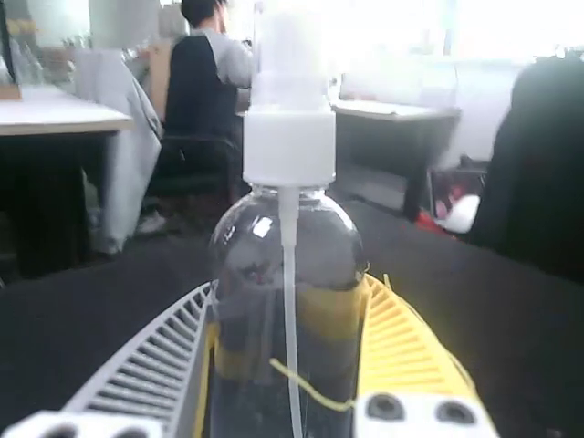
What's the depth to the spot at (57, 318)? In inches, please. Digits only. 11.9
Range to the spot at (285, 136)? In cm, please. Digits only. 9.6
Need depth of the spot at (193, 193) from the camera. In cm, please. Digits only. 170.0
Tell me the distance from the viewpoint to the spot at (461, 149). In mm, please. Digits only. 2226
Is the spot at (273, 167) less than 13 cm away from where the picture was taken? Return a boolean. true
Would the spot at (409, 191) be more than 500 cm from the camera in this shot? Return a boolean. false
